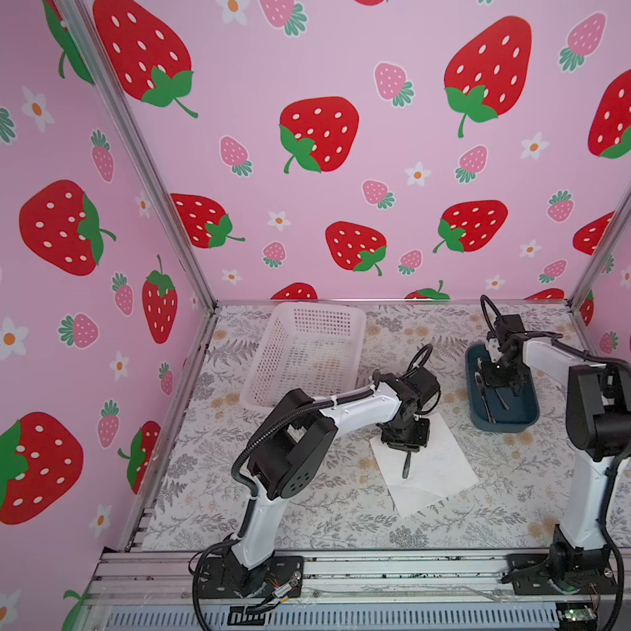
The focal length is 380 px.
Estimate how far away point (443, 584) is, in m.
0.75
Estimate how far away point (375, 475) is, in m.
0.89
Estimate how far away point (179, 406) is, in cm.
105.3
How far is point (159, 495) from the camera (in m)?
0.87
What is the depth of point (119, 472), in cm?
84.8
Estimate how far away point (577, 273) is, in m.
1.20
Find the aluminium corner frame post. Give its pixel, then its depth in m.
(205, 275), 1.194 m
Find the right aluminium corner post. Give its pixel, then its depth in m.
(628, 228), 1.036 m
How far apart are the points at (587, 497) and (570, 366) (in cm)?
21.2
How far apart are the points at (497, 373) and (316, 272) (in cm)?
61.8
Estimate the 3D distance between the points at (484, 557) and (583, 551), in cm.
21.2
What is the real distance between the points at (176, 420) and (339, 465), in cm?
46.4
